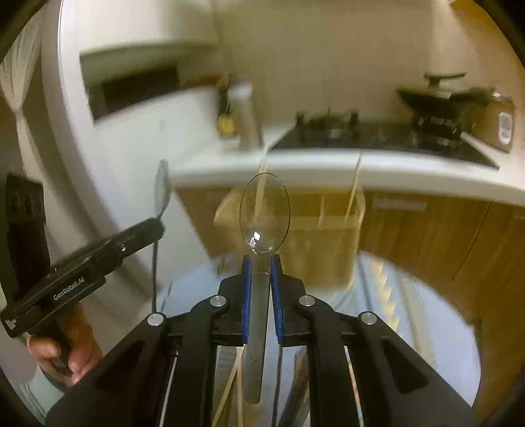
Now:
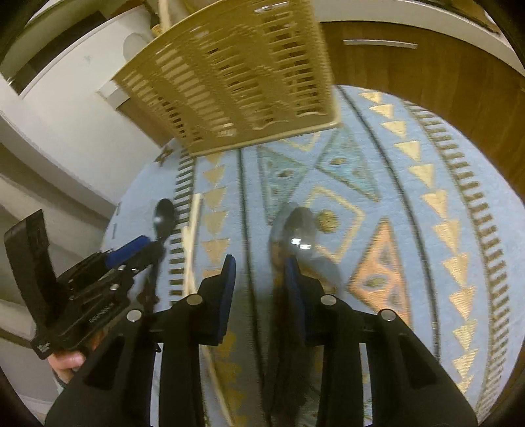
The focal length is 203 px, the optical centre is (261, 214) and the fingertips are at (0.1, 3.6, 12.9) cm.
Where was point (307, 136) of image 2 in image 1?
[329, 293]
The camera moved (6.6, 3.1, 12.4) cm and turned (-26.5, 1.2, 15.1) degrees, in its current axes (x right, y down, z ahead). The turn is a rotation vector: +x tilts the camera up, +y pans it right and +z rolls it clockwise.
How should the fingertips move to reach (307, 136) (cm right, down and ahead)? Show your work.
Same point in image 1: (329, 293)
Lens distortion: too large to triangulate
Estimated depth ≈ 18.6 cm
Right of the camera ≈ 4.5 cm
Down from the camera ≈ -7.6 cm
From the fingertips = (right, down, depth) − fingertips = (4.5, -7.6, 18.6) − (0.1, 3.6, 12.9) = (4.4, -11.2, 5.7) cm
Between the fingers? no
